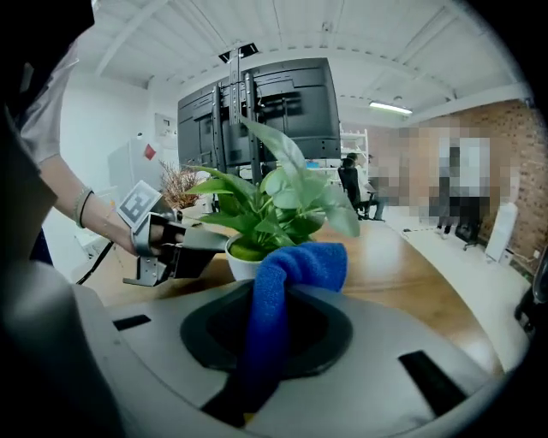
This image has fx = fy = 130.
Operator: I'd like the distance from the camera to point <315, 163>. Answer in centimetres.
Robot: 288.9
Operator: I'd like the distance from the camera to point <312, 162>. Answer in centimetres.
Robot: 289.4
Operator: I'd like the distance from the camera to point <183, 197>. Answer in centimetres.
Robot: 43.6
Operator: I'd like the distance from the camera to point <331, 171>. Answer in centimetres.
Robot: 284.3
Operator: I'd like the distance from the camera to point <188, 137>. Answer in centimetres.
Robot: 79.9
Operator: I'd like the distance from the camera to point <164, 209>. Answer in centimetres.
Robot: 17.2
